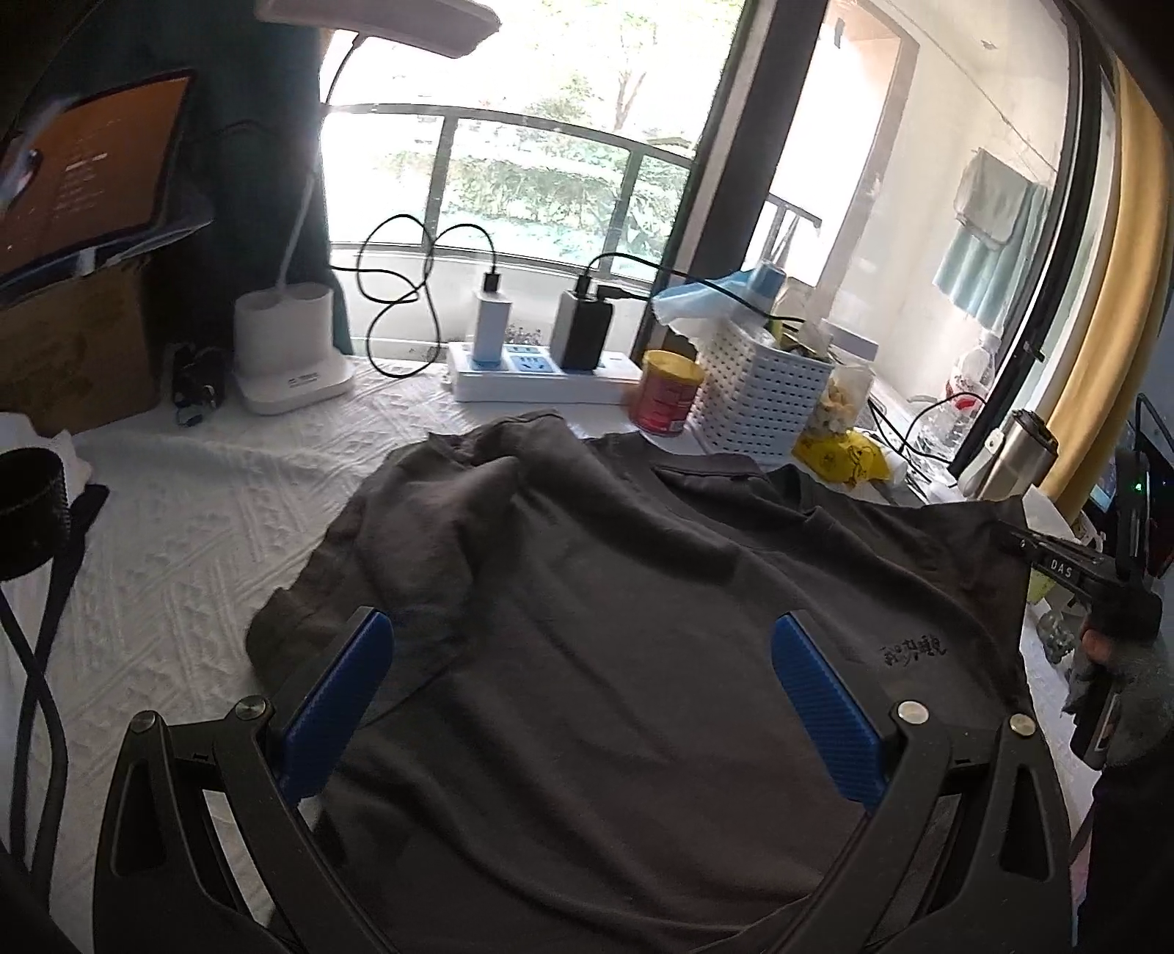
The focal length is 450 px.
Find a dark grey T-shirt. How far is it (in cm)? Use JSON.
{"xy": [624, 587], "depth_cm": 25.1}
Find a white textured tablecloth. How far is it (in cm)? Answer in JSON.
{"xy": [205, 514], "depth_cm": 20.0}
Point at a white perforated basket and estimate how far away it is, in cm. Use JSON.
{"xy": [763, 388], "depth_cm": 35.0}
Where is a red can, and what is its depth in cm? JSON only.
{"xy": [664, 388], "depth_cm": 37.9}
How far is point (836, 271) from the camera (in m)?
1.773
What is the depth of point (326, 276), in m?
0.315
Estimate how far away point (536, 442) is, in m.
0.297
